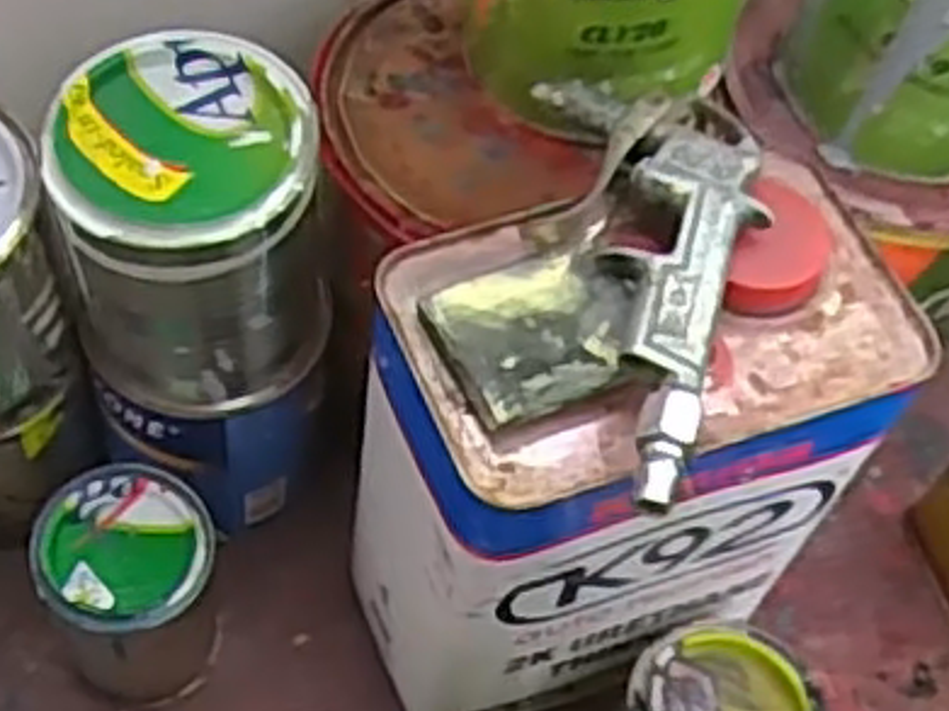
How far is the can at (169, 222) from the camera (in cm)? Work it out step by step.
Edges: (184, 28), (184, 413)
Physical span ≈ 15.4 cm
Apparent span = 413 − 28 = 385 px
Focal length ≈ 1420 px
Distance = focal length × physical span ÷ apparent span = 1420 × 15.4 ÷ 385 = 56.8 cm
